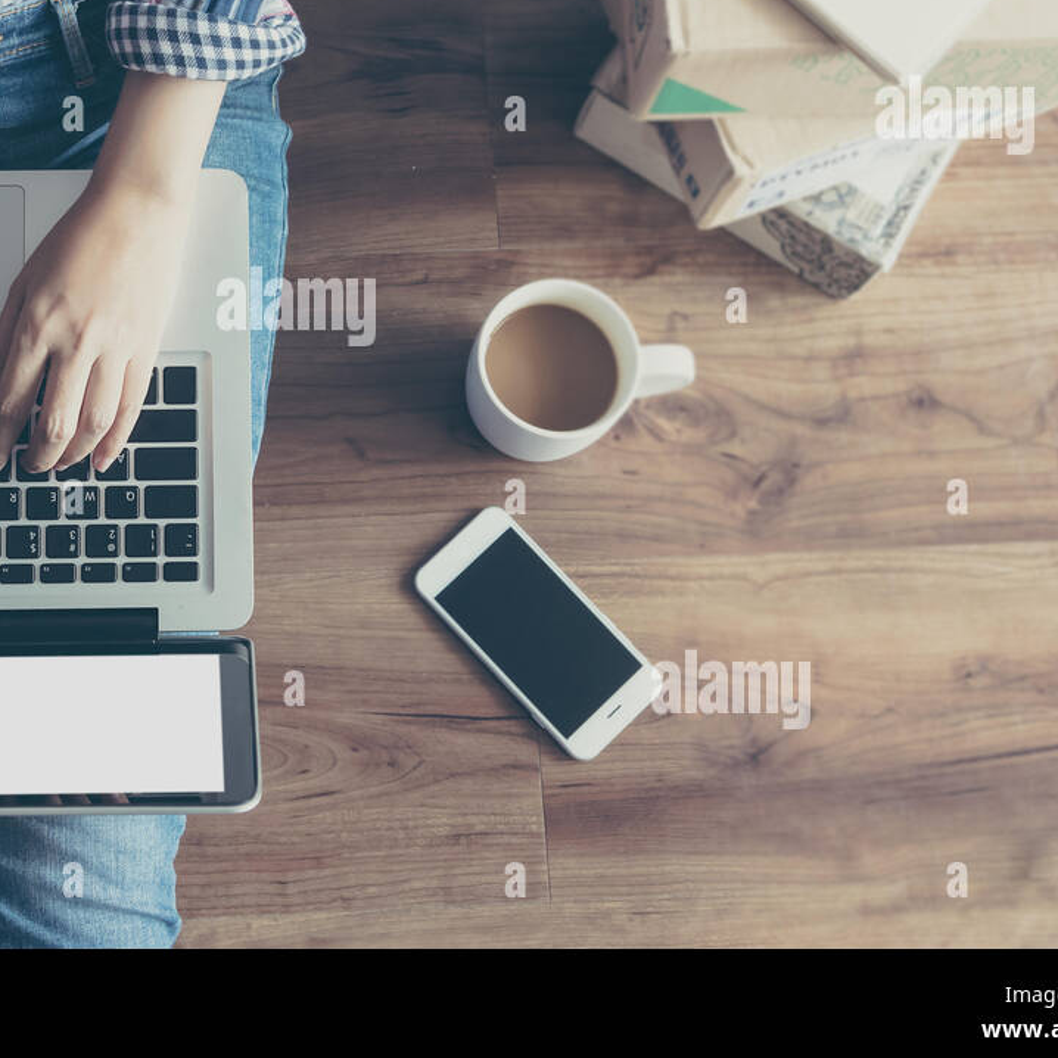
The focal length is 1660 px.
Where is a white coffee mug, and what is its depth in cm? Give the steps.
Pixel: (628, 372)
Edge pixels: (469, 405), (685, 347)
Apparent span = sqrt((685 - 469)**2 + (405 - 347)**2) = 224 px
True span ~ 11.7 cm
Depth = focal length * true span / apparent span = 1660 * 11.7 / 224 = 86.7 cm
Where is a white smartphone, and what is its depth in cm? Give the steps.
Pixel: (538, 634)
Edge pixels: (450, 540), (626, 727)
Apparent span = sqrt((626 - 450)**2 + (727 - 540)**2) = 257 px
True span ~ 14.0 cm
Depth = focal length * true span / apparent span = 1660 * 14.0 / 257 = 90.4 cm
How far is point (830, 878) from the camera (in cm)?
90.3
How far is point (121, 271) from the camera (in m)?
0.715
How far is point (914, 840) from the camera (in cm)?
90.9
